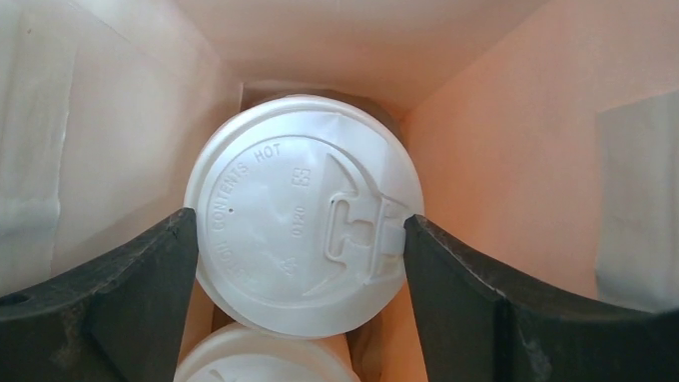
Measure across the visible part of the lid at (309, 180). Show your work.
Physical span ≈ 8.2 cm
Opposite edges: (268, 329), (332, 100)
Span in pixels = sqrt((332 - 268)^2 + (329 - 100)^2) = 238 px
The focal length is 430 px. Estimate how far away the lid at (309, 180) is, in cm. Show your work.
Distance from the camera = focal length * physical span / span in pixels = 430 * 8.2 / 238 = 14.8 cm
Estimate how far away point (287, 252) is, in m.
0.147
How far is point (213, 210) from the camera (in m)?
0.145
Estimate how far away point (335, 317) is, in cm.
14.8
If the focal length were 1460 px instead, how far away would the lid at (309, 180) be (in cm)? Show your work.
Distance from the camera = focal length * physical span / span in pixels = 1460 * 8.2 / 238 = 50.3 cm
